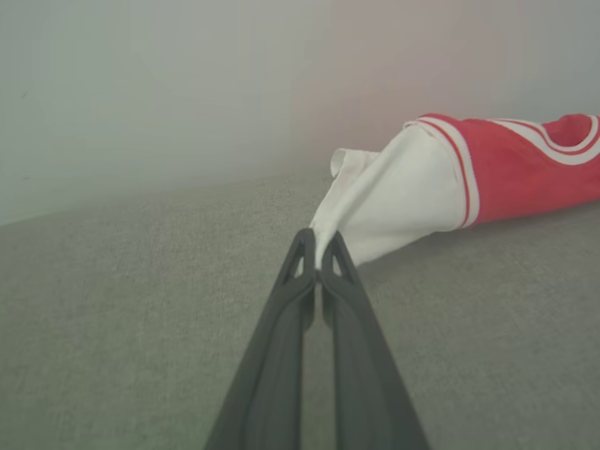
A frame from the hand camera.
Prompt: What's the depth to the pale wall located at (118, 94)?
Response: Roughly 38.8 cm.

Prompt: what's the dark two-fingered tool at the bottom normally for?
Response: Gripping and picking things up

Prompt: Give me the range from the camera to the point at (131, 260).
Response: Roughly 23.3 cm.

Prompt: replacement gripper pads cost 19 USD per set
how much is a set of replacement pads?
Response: 19 USD

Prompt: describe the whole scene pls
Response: A dark two-finger gripper reaches in from the bottom toward a piece of red and white fabric. The fabric lies on a plain grey surface, stretching off to the right edge. A pale, plain background fills the top of the view.

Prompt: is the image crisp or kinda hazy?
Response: Hazy, with low contrast

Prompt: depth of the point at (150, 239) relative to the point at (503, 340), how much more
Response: Roughly 9.3 cm.

